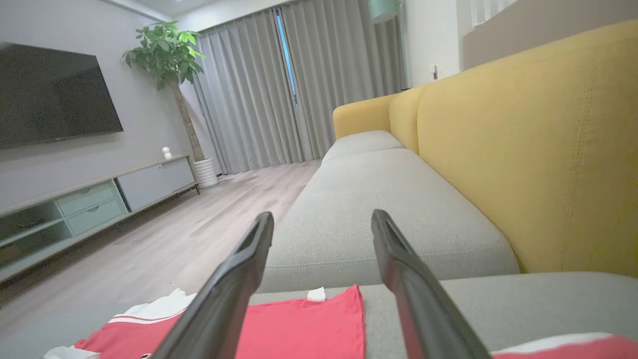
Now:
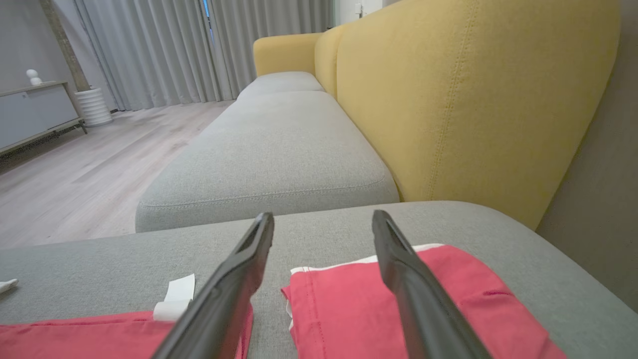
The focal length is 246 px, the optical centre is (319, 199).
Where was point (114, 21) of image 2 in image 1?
[224, 106]
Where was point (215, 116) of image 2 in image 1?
[303, 178]
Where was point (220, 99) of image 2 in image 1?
[302, 160]
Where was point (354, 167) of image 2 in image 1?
[461, 231]
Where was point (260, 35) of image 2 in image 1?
[337, 102]
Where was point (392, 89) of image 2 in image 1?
[494, 150]
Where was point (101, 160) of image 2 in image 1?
[211, 217]
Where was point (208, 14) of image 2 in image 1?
[294, 92]
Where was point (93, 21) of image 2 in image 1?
[209, 108]
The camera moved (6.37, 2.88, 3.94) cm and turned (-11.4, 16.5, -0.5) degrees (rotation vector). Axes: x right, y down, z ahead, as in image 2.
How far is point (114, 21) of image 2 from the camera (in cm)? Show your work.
In image 1: (224, 106)
Lens distortion: too large to triangulate
Depth by eye ≈ 276.5 cm
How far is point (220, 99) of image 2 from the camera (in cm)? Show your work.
In image 1: (302, 160)
Lens distortion: small
Without the rotation = (302, 160) rotated by (11.4, -16.5, 0.5) degrees = (224, 102)
Parallax in x = 224 − 220 = 4 px, too small to triangulate
Depth by eye ≈ 330.8 cm
